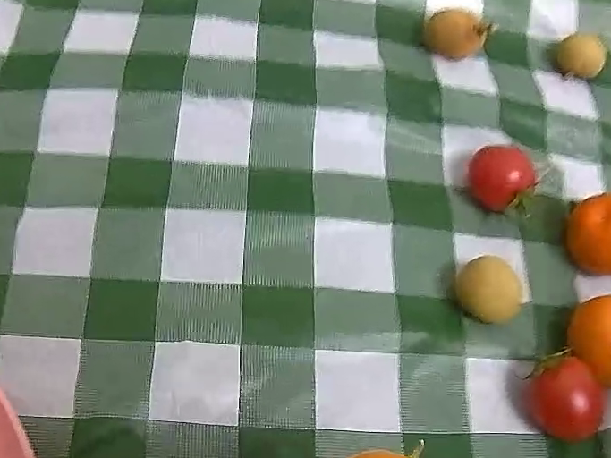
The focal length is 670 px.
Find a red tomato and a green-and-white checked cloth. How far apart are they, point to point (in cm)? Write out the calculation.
Red tomato: at (566, 399), depth ≈ 24.5 cm
Green-and-white checked cloth: at (49, 35), depth ≈ 26.9 cm
Difference in the image plane ≈ 28.3 cm
Depth difference = 26.9 − 24.5 = 2.4 cm
Total distance = √(difference in the image plane² + depth difference²) = √(28.3² + 2.4²) = 28.4 cm
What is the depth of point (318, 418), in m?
0.24
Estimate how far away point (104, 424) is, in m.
0.22
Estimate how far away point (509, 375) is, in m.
0.26
